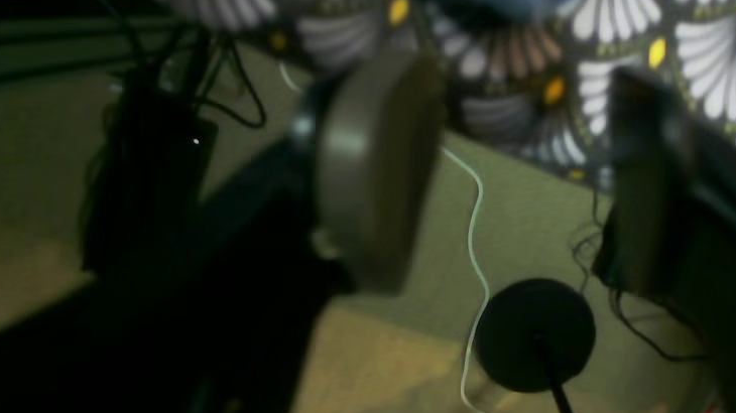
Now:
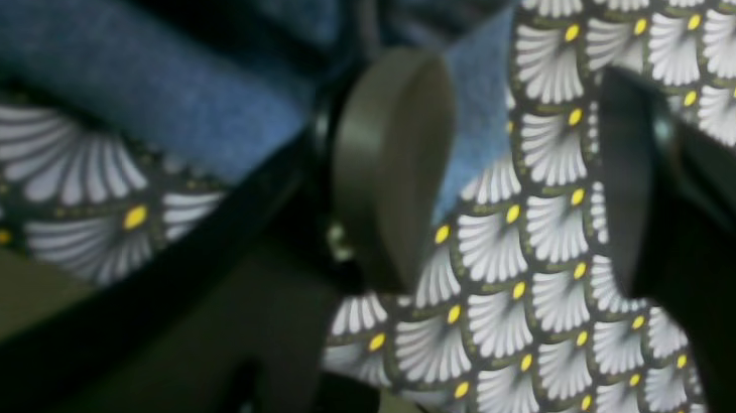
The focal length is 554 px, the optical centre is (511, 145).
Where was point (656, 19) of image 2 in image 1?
out of view
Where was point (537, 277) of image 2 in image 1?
out of view
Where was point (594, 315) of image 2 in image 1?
out of view
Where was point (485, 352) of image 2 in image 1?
[712, 110]
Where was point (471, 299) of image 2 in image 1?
[679, 26]
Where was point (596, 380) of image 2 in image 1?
out of view
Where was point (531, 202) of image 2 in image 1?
out of view
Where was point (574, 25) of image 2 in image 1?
out of view
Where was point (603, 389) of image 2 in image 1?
out of view
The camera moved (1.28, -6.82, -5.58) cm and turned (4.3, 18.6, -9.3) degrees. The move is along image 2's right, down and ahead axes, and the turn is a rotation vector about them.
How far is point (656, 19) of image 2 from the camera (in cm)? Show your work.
Same point in image 1: out of view, so can't triangulate
Depth by eye ≈ 19.9 cm
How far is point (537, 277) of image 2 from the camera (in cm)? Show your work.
Same point in image 1: out of view, so can't triangulate
Depth by eye ≈ 20.3 cm
